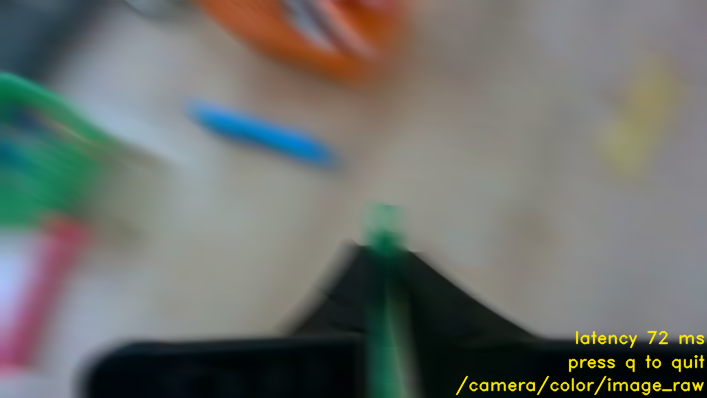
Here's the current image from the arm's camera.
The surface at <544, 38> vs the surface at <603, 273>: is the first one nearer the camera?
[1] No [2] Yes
1
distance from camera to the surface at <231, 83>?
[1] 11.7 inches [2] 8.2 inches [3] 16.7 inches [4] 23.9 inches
1
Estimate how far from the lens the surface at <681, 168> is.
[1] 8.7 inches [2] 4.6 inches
1
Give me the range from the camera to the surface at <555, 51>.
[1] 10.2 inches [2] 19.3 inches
1
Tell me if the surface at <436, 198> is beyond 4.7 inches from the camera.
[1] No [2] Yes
2
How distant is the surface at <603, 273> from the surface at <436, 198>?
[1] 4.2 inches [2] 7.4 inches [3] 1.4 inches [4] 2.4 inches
1
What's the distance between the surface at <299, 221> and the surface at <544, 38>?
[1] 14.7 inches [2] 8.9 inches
2
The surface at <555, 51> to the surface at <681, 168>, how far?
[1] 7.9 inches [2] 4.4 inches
2
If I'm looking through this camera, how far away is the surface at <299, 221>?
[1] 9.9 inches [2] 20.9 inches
1
